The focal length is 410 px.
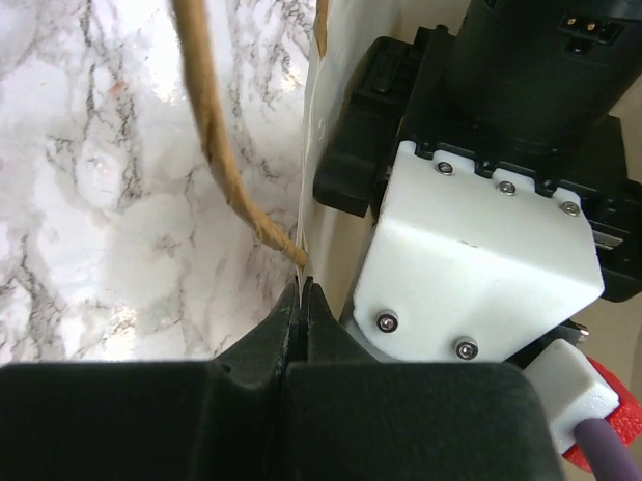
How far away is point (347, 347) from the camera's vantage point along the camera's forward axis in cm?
8.8

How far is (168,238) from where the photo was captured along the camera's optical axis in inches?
11.10

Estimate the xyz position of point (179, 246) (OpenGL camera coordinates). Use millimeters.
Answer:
(-99, -4, -286)

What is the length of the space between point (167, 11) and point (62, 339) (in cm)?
22.5

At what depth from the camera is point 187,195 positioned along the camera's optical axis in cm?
28.7

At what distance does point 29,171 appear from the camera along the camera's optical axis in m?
0.237

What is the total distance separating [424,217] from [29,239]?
0.242 metres

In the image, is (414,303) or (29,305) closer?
(414,303)

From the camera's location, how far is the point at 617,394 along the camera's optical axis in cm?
9.6

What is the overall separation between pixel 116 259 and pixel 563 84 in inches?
10.18

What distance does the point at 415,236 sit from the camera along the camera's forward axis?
0.320 feet

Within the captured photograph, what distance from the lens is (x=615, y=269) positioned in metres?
0.134

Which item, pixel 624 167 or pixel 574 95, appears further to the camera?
pixel 624 167

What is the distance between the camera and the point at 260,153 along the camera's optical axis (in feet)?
1.036

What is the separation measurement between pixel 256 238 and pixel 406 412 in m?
0.292

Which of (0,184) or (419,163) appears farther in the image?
(0,184)

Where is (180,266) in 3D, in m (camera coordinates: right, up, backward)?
(-0.099, -0.019, -0.287)

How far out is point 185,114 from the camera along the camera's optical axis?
0.283 meters

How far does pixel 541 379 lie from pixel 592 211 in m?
0.061

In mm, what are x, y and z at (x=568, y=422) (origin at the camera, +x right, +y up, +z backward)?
(60, -44, -98)

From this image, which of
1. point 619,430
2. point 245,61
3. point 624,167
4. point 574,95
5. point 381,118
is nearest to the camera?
point 619,430

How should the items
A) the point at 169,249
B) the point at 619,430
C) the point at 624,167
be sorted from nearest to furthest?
the point at 619,430 < the point at 624,167 < the point at 169,249

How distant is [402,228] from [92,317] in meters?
0.237
